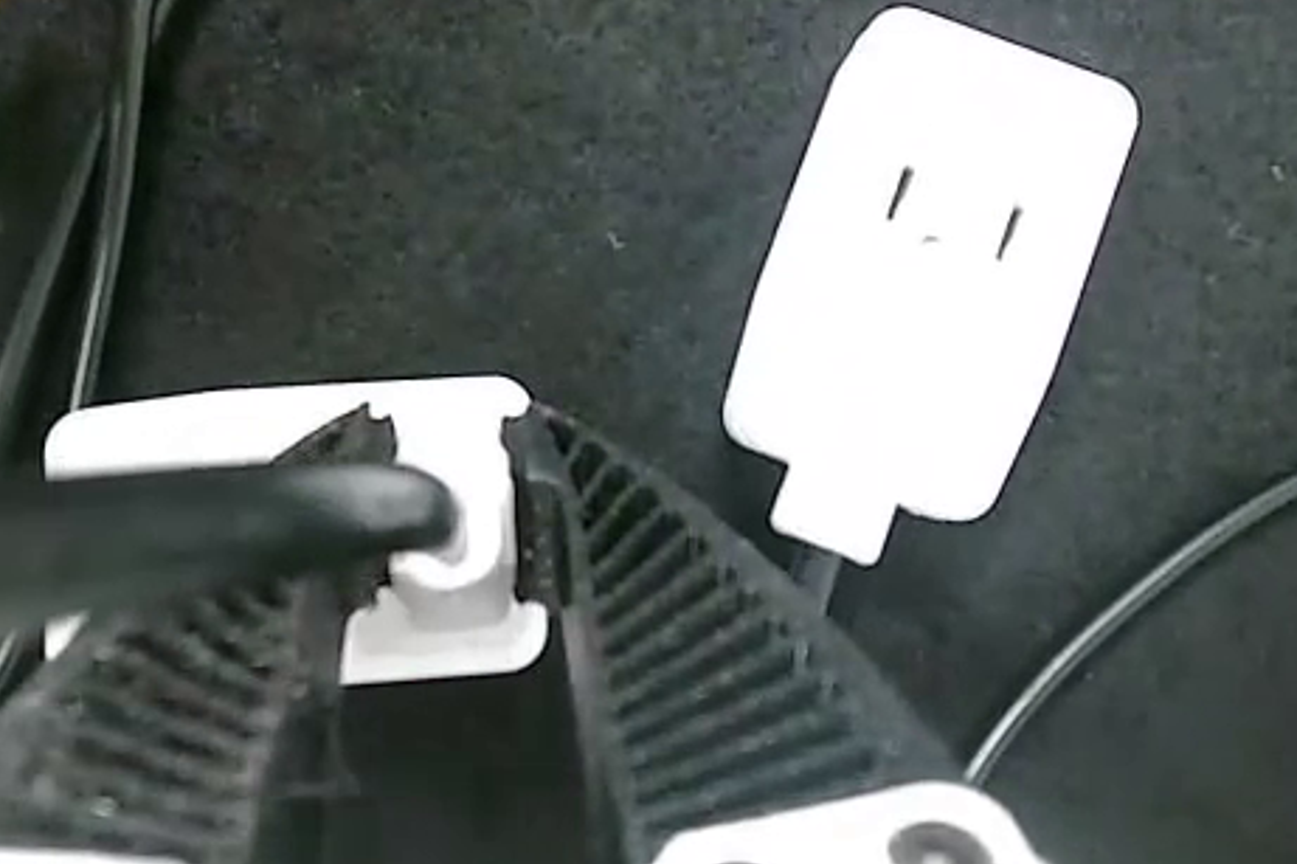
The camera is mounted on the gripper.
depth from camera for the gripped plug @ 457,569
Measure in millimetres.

120 mm

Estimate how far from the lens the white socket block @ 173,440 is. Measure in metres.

0.129 m

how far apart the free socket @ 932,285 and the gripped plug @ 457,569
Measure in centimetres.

5.5 cm

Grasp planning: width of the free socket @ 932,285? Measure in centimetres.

3.1 cm

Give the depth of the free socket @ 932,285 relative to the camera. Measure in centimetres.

13.0 cm

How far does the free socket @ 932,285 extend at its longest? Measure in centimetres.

5.6 cm

